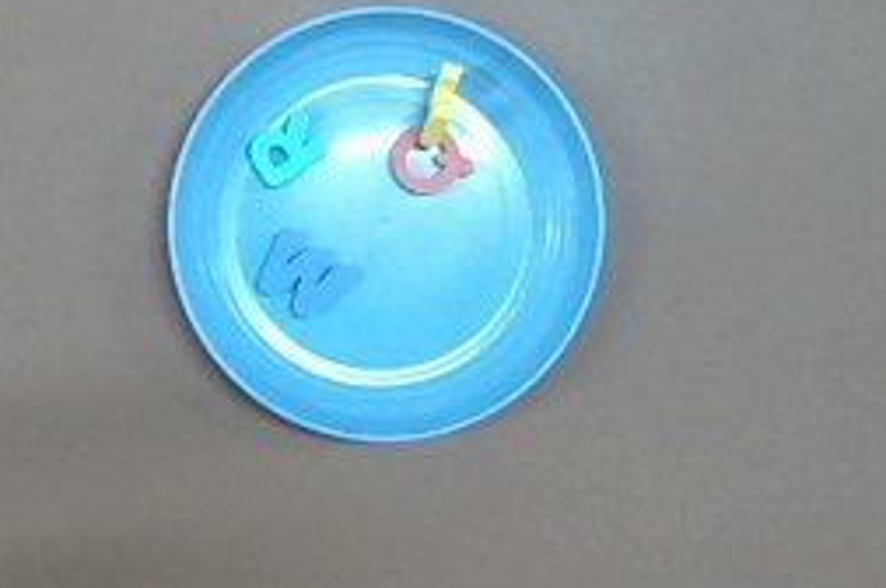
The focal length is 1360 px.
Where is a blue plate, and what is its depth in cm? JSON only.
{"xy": [502, 334], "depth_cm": 62.9}
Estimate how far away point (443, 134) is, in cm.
62.3
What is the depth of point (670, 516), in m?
0.649
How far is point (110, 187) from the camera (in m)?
0.636
